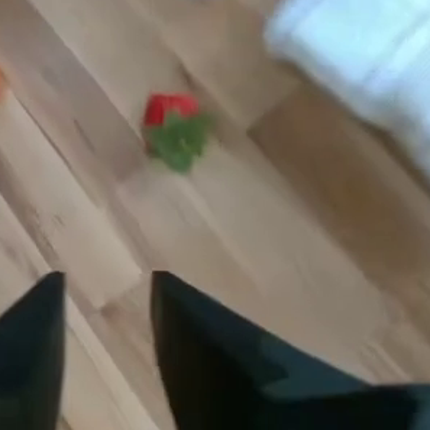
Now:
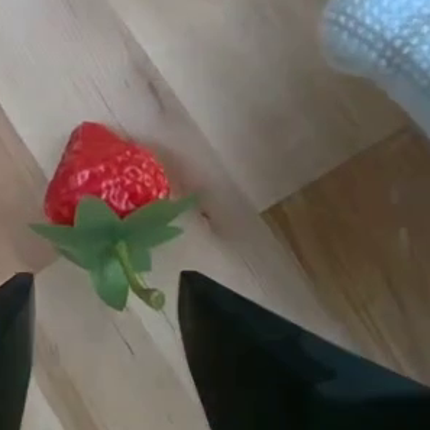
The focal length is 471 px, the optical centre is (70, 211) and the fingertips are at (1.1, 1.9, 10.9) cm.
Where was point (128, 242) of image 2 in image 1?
[186, 138]
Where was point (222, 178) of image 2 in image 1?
[223, 116]
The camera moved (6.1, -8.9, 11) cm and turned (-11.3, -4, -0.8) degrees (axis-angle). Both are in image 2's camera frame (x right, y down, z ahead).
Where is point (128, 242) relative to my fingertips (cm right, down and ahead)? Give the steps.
In image 1: (186, 138)
Lens distortion: small
Without the rotation = (186, 138) rotated by (11.3, 4, 0.8) degrees = (231, 38)
Parallax in y = 38 - 242 = -204 px
Pixels from centre = 38 - 211 = -173 px
Depth = (focal length · move down - pixels from centre · move ahead) / parallax = (471 · (-8.9) - (-173) · 11) / (-204) = (-4191.9 - (-1903)) / (-204) = -2288.9 / (-204) = 11.2 cm
Right of the camera = (x - centre x) · depth / focal length = (128 - 70) · 11.2 / 471 = 1.4 cm
Down from the camera = (y - centre y) · depth / focal length = (242 - 211) · 11.2 / 471 = 0.7 cm
From the fingertips = (right, down, depth) - fingertips = (1.4, 0.7, 11.2) - (1.1, 1.9, 10.9) = (0.3, -1.2, 0.3) cm
Would closing now pinch that exact spot? maybe
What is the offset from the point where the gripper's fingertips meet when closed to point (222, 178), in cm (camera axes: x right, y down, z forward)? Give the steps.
In image 1: (223, 116)
Lens distortion: small
Without the rotation = (223, 116) rotated by (11.3, 4, 0.8) degrees = (274, 12)
Parallax in y = 12 - 178 = -166 px
Pixels from centre = 12 - 211 = -199 px
Depth = (focal length · move down - pixels from centre · move ahead) / parallax = (471 · (-8.9) - (-199) · 11) / (-166) = (-4191.9 - (-2189)) / (-166) = -2002.9 / (-166) = 12.1 cm
Right of the camera = (x - centre x) · depth / focal length = (222 - 70) · 12.1 / 471 = 3.9 cm
Down from the camera = (y - centre y) · depth / focal length = (178 - 211) · 12.1 / 471 = -0.8 cm
From the fingertips = (right, down, depth) - fingertips = (3.9, -0.8, 12.1) - (1.1, 1.9, 10.9) = (2.8, -2.7, 1.2) cm
Would closing now pinch that exact spot? no
